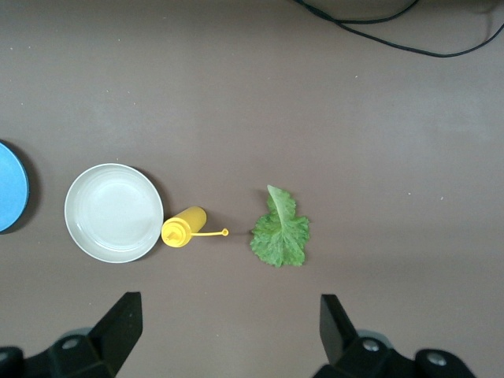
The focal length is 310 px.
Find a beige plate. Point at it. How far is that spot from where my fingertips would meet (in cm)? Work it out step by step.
Where the fingertips would meet: at (233, 301), depth ≈ 16.4 cm
Beige plate: at (114, 213), depth ≈ 61.4 cm
Ahead = object depth - fingertip depth = 61.4 - 16.4 = 45.0 cm
Right of the fingertips ≈ -27.2 cm
Down from the fingertips ≈ -1.2 cm
Distance = √(ahead² + right² + down²) = √(45.0² + (-27.2)² + (-1.2)²) = 52.6 cm
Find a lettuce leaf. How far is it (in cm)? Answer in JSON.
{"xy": [281, 231], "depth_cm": 59.3}
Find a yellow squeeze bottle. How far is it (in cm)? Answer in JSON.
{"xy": [183, 228], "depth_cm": 46.5}
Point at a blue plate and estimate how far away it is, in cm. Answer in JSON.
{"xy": [9, 188], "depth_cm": 60.6}
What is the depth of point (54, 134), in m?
0.607
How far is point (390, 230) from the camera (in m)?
0.608
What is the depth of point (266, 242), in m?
0.603
